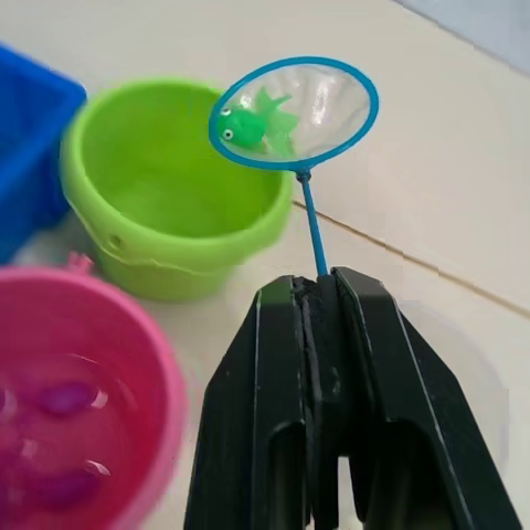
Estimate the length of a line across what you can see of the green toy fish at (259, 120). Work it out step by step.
Actual span ≈ 2.7 cm
Endpoints: (253, 150), (266, 92)
Apparent span = √((266 - 253)² + (150 - 92)²) = 59 px
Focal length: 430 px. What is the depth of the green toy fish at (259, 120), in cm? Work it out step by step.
Depth = focal length · actual span / apparent span = 430 · 2.7 / 59 = 19.7 cm
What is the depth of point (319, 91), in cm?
19.1
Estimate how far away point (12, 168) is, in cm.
19.0
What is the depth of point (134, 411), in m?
0.207
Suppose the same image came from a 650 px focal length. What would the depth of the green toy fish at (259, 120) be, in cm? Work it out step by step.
Depth = focal length · actual span / apparent span = 650 · 2.7 / 59 = 29.7 cm
